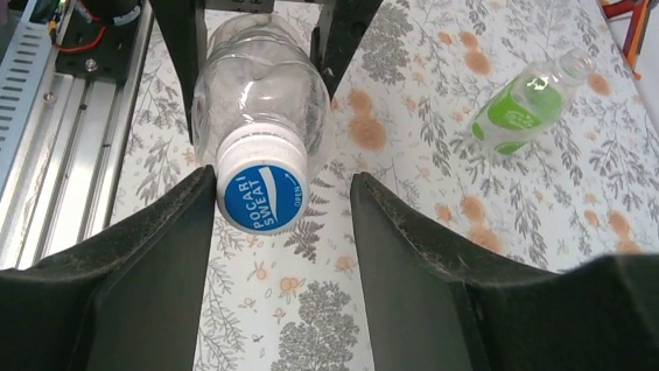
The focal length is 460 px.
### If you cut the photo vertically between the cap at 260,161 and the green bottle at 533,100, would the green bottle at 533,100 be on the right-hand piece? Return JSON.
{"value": "yes"}

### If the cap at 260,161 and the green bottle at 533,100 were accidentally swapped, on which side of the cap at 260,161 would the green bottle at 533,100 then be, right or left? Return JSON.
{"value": "left"}

